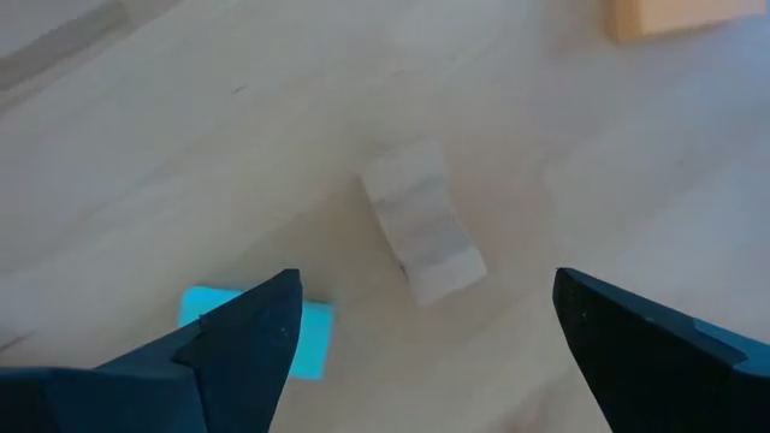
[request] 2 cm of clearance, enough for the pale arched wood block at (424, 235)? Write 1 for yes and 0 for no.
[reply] 0
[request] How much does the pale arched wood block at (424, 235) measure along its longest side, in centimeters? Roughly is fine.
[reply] ~7 cm.
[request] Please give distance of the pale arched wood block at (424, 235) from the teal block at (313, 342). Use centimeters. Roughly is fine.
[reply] ~7 cm.
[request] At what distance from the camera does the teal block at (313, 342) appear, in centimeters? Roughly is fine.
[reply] ~17 cm.
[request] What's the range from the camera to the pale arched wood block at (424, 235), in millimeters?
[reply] ~177 mm.
